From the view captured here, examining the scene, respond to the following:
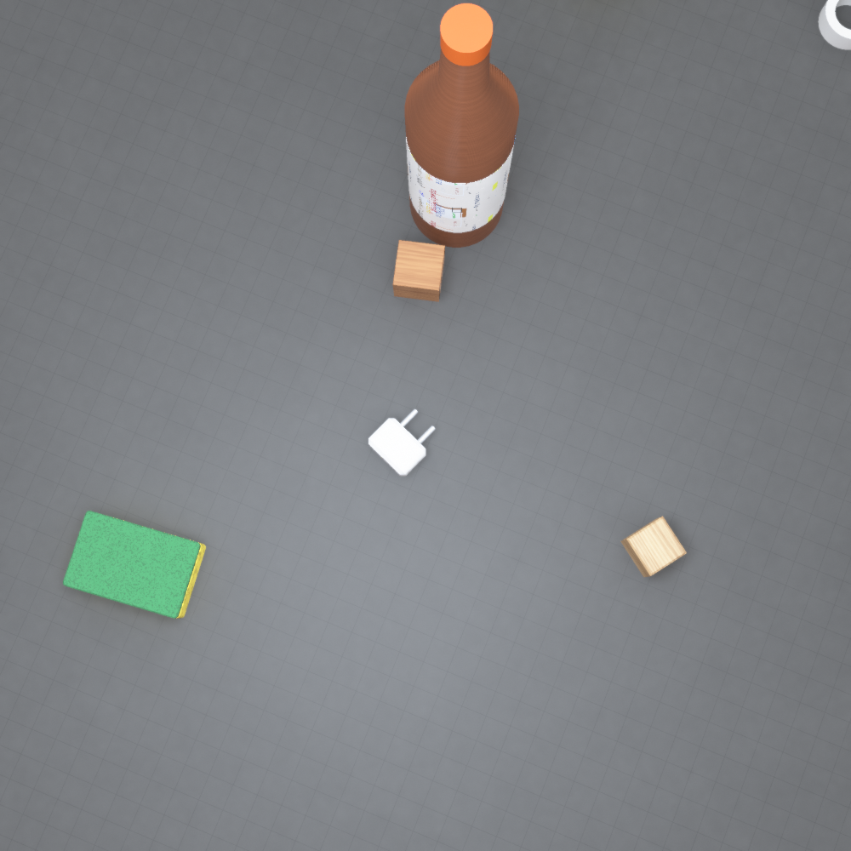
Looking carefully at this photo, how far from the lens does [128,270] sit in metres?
0.985

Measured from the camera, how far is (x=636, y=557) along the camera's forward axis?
0.926 metres

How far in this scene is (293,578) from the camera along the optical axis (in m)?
0.947

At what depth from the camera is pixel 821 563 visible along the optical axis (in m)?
0.946

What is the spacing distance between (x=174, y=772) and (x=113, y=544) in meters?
0.179

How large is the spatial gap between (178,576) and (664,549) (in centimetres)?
36.6

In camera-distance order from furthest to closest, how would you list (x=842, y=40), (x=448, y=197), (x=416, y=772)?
(x=842, y=40) > (x=416, y=772) > (x=448, y=197)

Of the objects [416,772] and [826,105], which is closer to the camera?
[416,772]

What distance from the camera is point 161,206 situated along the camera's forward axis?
993 millimetres

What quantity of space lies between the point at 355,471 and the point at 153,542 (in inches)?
6.43

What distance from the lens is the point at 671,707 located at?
3.054ft

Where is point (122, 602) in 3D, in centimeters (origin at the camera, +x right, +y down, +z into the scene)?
(-22.8, 13.3, 91.7)

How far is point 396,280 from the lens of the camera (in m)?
0.945

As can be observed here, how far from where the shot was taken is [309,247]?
3.237ft

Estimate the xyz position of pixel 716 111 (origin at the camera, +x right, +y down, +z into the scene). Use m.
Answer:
(0.239, -0.258, 1.002)

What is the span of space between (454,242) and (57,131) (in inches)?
13.43

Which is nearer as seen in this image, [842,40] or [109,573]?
[109,573]
